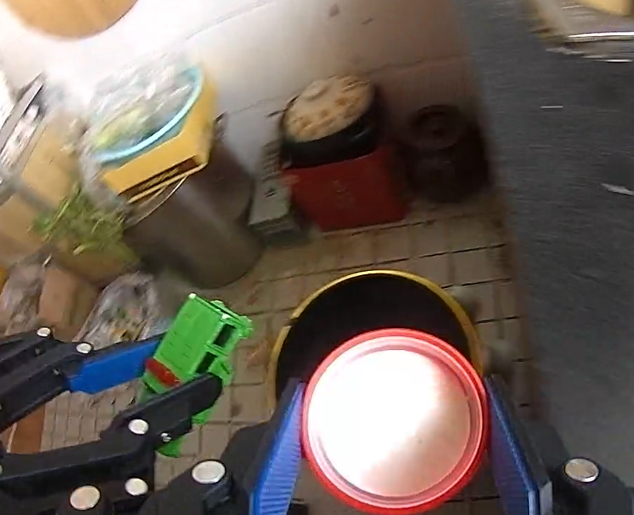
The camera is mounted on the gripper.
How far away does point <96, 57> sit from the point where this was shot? 100.6 cm
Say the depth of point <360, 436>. 10.9 cm
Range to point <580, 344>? 14.8 cm
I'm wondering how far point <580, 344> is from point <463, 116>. 95.4 cm
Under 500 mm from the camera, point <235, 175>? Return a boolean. false
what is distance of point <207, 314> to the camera 19.1 cm
